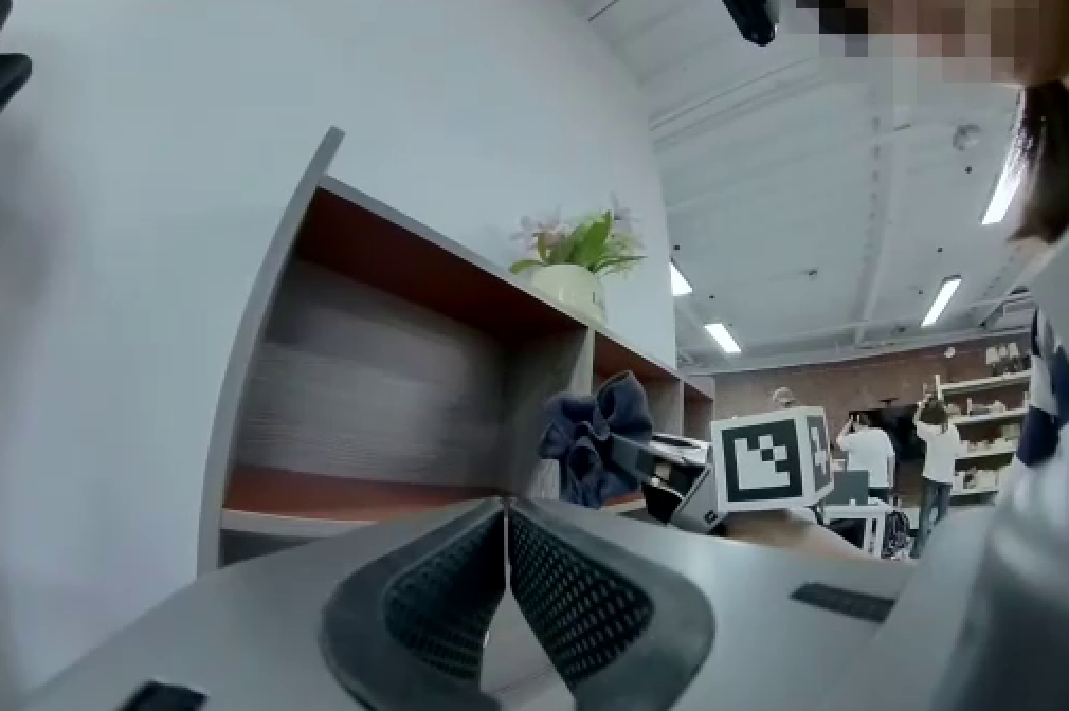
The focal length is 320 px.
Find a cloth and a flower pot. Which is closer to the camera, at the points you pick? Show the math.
Cloth: at (581, 424), depth ≈ 31.5 cm
Flower pot: at (570, 284), depth ≈ 39.7 cm
Compare the depths: 31.5 < 39.7
Answer: cloth
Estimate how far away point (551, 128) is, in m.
0.674
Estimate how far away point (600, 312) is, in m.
0.408
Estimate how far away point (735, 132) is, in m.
1.601
